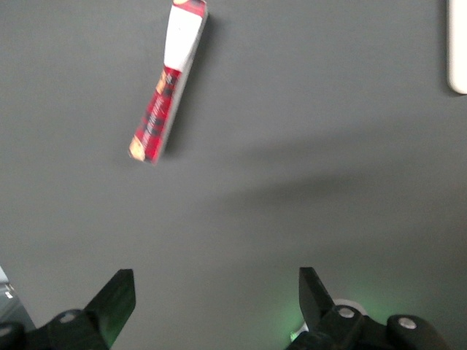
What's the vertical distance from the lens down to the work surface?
approximately 49.4 centimetres

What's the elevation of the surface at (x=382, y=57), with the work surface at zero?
approximately 0.0 centimetres

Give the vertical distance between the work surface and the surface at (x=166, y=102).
approximately 8.2 centimetres

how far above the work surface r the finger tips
approximately 35.8 centimetres

